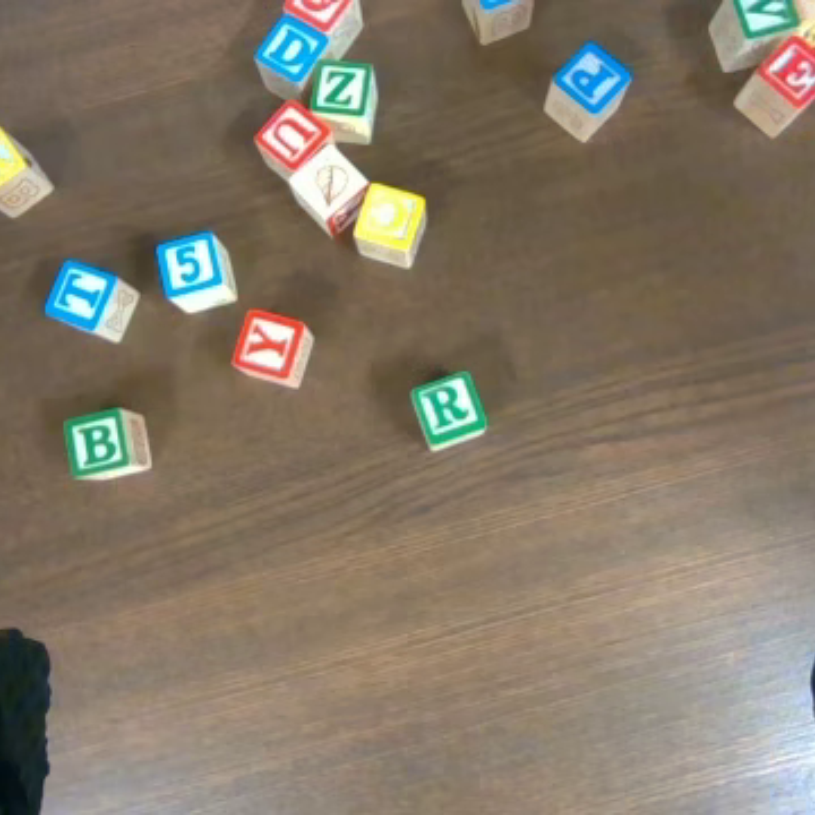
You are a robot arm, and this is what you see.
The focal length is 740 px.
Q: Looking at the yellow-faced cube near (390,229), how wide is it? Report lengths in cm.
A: Roughly 3.2 centimetres.
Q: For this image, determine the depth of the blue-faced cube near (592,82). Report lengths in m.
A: It's about 0.376 metres away.
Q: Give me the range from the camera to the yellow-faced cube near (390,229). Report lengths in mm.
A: I'd say 372 millimetres.
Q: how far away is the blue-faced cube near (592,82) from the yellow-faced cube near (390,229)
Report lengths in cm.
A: About 12.9 centimetres apart.
